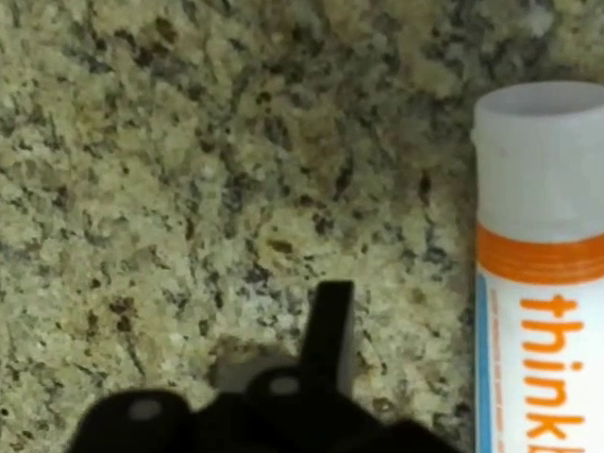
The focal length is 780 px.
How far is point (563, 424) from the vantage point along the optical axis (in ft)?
0.63

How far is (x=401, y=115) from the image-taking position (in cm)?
21.0

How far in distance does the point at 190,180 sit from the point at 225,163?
14mm

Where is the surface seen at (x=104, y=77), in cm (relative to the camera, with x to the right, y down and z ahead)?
(-5.7, -4.4, 24.2)

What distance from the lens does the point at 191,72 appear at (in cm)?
23.0

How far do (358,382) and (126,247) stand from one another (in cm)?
8.5

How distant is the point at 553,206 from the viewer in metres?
0.17

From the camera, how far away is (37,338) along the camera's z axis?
11.23 inches

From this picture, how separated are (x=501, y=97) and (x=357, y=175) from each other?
0.05 m

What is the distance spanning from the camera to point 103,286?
268 mm

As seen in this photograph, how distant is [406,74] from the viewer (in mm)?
205

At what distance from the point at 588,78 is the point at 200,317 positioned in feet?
0.46

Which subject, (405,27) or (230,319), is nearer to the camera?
(405,27)

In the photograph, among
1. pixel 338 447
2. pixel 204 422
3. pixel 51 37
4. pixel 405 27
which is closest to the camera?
pixel 338 447

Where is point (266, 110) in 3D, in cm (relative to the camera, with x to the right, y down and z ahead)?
(-1.0, -3.3, 22.5)

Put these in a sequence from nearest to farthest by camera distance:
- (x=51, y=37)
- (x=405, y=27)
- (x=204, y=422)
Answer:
1. (x=204, y=422)
2. (x=405, y=27)
3. (x=51, y=37)

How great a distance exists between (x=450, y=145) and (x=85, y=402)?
16.2cm

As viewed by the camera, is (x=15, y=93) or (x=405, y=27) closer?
(x=405, y=27)

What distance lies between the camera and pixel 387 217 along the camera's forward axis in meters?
0.22

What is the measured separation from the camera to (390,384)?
237mm

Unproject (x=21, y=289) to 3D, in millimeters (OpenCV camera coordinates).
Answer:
(-92, 21, 281)

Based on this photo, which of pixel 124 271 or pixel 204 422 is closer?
pixel 204 422

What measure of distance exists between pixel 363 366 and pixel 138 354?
0.258ft
